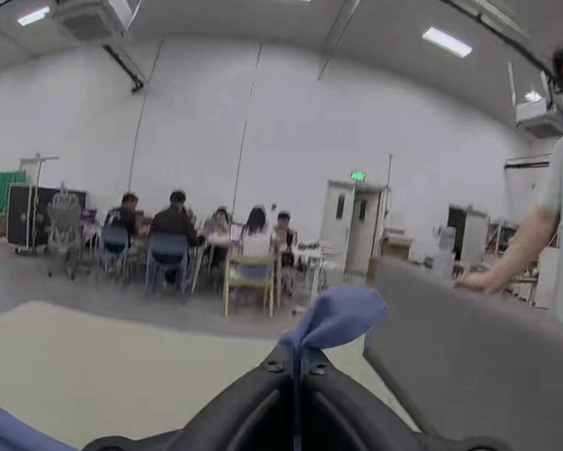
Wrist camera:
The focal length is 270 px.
- how far past the point at 424,417 is the point at 413,80, depth-wise
(Unit: centimetres) Use a full sentence.
- How much farther the point at 413,80 is than the point at 424,417 from the camera: 569 cm.
- distance camera the point at 367,266
(Unit: centimetres) Use a full sentence.
- The range from the camera to the point at 367,266 is 667 cm.
- Between the point at 249,225 and the point at 347,166, what's closest to the camera? Use a full sentence.
- Between the point at 249,225 and the point at 347,166, the one that comes first in depth is the point at 249,225.
- How far from the camera would you say the point at 120,192 is? (Unit: centimetres) Use a full sentence.
- Seen from the camera, the point at 120,192 lies at a depth of 561 cm.
- Along the viewing direction, how far away is the point at 280,143? (Unit: centimetres) Tell me briefly.
- The point at 280,143 sits 601 cm from the camera.
- In the actual world, the point at 280,143 is how far from the point at 413,80? (Unit: centimetres) Use a full sentence.
- The segment joining the point at 280,143 and the point at 413,80 has a length of 441 cm.
